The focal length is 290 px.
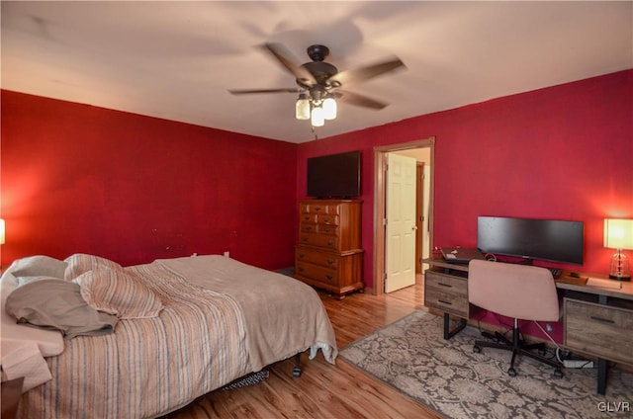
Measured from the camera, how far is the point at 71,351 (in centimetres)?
141

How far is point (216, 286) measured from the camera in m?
2.27

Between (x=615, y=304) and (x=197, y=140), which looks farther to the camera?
(x=197, y=140)

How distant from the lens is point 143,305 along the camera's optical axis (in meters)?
1.77

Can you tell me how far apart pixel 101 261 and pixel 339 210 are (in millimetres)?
2740

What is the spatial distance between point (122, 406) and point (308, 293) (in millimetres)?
1295

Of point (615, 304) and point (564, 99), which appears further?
point (564, 99)

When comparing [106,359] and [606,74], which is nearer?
[106,359]

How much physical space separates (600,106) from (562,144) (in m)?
0.39

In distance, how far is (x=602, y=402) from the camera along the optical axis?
2.00 meters

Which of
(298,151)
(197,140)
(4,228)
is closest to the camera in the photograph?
(4,228)

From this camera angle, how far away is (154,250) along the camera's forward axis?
386cm

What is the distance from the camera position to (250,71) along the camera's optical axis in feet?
7.99

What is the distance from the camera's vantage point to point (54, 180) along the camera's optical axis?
10.5 ft

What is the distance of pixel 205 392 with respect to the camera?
1.74 metres

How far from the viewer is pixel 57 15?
1734mm

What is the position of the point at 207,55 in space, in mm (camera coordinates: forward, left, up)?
(2197, 824, 1159)

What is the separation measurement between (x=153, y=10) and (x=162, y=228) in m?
2.88

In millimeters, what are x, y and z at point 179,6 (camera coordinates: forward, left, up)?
(1646, 774, 1148)

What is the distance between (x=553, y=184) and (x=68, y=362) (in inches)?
149

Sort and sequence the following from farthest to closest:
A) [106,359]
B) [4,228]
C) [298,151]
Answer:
[298,151]
[4,228]
[106,359]

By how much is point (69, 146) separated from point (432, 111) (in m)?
4.21

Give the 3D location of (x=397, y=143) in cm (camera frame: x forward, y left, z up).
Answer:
(397, -110, 90)
